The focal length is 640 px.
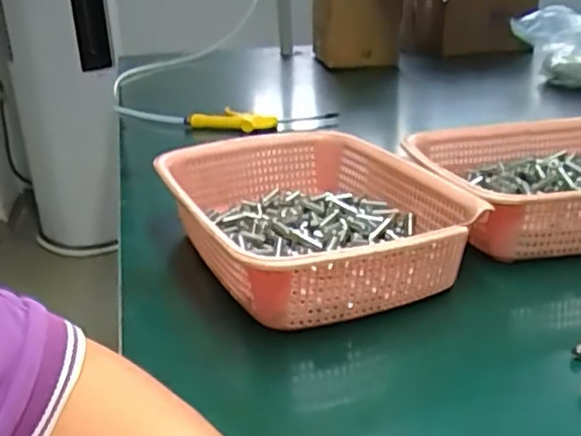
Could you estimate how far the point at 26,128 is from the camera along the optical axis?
2542 mm

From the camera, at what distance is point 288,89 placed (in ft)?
5.147

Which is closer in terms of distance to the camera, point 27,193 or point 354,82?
point 354,82

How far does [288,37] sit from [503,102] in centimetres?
79.3

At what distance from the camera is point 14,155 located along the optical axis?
268.5cm

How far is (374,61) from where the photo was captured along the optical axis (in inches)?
61.21

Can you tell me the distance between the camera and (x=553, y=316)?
21.19 inches

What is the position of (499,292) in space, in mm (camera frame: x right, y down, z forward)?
(181, 64, 539)

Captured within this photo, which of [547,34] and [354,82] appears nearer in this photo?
[547,34]

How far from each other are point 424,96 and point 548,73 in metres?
0.273

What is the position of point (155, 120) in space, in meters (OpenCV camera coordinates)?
(-0.232, -0.169, 1.109)

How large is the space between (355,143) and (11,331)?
44.6cm

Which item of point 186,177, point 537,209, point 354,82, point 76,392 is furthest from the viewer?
point 354,82

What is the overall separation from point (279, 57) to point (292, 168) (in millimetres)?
1139

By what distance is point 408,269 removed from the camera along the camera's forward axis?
0.460 meters

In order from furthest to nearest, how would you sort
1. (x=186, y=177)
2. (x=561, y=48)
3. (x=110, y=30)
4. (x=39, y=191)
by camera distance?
1. (x=39, y=191)
2. (x=110, y=30)
3. (x=561, y=48)
4. (x=186, y=177)

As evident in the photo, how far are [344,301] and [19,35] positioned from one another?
2.149m

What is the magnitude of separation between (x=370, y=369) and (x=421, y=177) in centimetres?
19.2

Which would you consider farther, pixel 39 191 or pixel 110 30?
pixel 39 191

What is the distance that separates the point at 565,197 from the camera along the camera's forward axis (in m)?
0.516

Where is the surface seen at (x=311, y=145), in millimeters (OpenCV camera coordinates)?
(24, -79, 687)

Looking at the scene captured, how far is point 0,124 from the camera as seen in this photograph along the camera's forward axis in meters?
2.707

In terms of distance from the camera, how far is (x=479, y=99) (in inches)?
51.58
